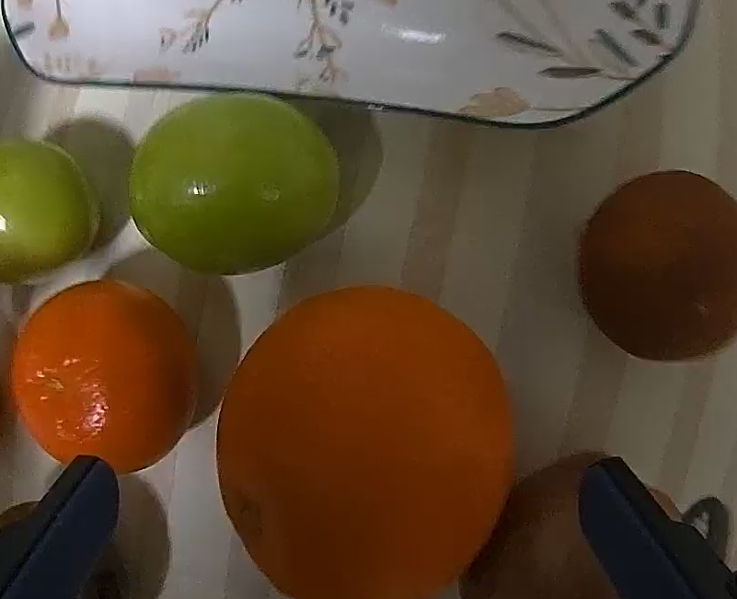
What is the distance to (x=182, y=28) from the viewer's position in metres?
0.19

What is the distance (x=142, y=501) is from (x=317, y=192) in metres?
0.14

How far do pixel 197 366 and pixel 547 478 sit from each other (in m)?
0.11

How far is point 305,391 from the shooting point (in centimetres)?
12.5

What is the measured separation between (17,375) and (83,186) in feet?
0.22

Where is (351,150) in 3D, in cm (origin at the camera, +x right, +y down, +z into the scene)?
(-0.6, -5.0, 18.8)

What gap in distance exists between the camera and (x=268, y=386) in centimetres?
13.0

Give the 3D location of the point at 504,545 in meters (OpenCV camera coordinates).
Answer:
(0.036, 0.065, 0.137)

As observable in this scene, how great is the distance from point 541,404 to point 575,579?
6.4 centimetres

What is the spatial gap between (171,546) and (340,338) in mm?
130

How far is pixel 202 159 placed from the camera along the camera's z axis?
0.466ft

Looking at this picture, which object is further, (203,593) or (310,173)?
(203,593)

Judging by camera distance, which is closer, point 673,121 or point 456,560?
point 456,560

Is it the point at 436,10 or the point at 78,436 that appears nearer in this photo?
the point at 78,436

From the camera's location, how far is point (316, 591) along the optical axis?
0.13 meters

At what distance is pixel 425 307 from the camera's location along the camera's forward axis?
13.6cm

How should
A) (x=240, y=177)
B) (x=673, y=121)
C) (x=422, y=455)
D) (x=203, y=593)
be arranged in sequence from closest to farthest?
(x=422, y=455)
(x=240, y=177)
(x=673, y=121)
(x=203, y=593)

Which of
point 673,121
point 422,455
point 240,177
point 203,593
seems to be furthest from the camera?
point 203,593

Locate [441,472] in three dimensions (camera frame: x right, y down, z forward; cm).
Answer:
(1.6, 3.8, 12.1)

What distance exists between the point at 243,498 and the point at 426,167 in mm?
118

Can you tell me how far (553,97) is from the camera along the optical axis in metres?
0.16

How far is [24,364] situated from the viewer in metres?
0.15

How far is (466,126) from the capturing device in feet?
0.60
